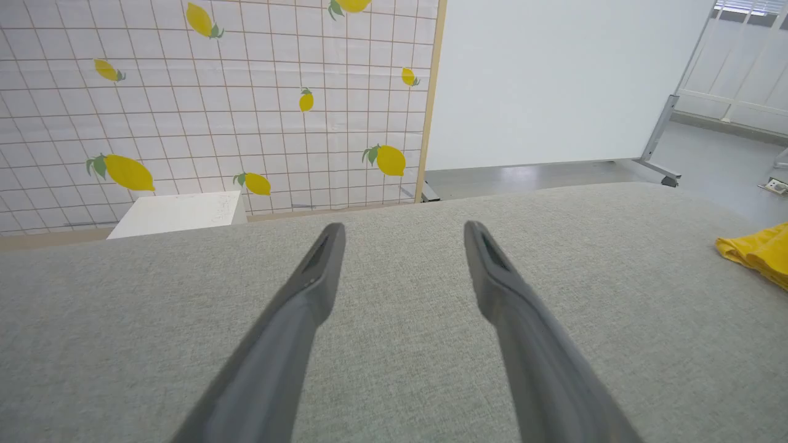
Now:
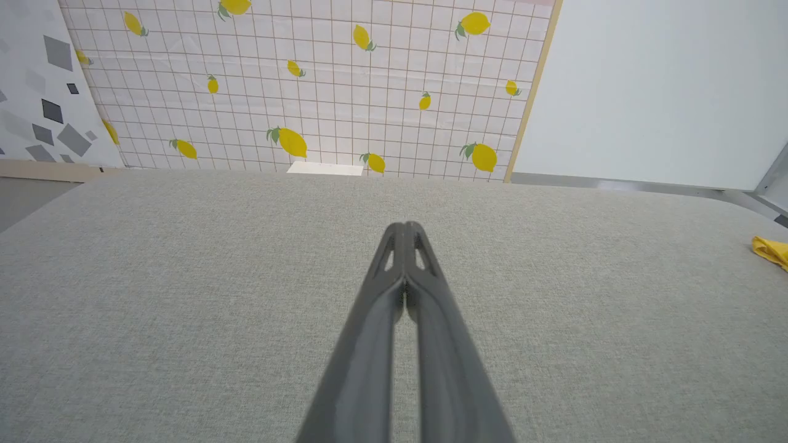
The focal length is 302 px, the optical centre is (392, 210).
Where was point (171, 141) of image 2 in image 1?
out of view
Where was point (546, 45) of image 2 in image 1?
[439, 24]
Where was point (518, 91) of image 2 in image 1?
[417, 80]
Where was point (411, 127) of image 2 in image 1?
[295, 134]
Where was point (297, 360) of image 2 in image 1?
out of view
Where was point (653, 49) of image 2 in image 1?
[543, 28]
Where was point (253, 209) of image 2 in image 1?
out of view
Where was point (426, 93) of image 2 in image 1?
[305, 90]
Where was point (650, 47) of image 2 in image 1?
[540, 25]
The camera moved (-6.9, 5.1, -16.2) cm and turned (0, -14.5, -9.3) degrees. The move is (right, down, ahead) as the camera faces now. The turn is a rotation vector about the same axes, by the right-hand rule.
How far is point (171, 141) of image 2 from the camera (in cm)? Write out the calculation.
Same point in image 1: out of view, so can't triangulate
Depth ≈ 93.5 cm
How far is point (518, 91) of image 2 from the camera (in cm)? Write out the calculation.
Same point in image 1: (417, 80)
Lens distortion: small
Without the rotation = (417, 80) rotated by (0, 14.5, 9.3) degrees = (520, 84)
Parallax in y = 84 - 91 = -7 px, too small to triangulate
Depth ≈ 83.2 cm
